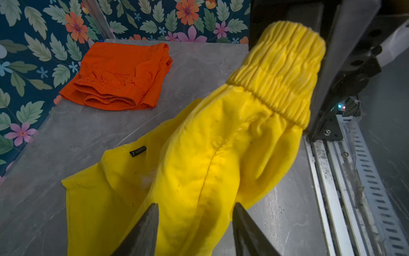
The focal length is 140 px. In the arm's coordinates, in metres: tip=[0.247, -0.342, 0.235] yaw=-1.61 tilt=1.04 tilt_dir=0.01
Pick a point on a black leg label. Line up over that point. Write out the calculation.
Black leg label: at (138, 151)
Where the gripper would land: (197, 213)
Offset right in the picture ~ -0.150 m
Offset up in the picture ~ 0.134 m
Picture right, in the arm's axes = (cos(yaw), sin(yaw)) = (cos(-1.61), sin(-1.61)) = (-0.039, -0.999)
Picture up, in the arm's axes = (-sin(yaw), cos(yaw)) = (0.999, -0.039)
Move = offset right * picture right + offset up * picture up = -0.150 * (-0.039, -0.999) + 0.134 * (0.999, -0.039) = (0.140, 0.145) m
Target = tip + move = (0.247, -0.342) + (0.140, 0.145) = (0.387, -0.197) m
Length of the move = sqrt(0.140**2 + 0.145**2) = 0.202 m
Lined up to begin with (within 0.02 m)? 0.202 >= 0.02, so no
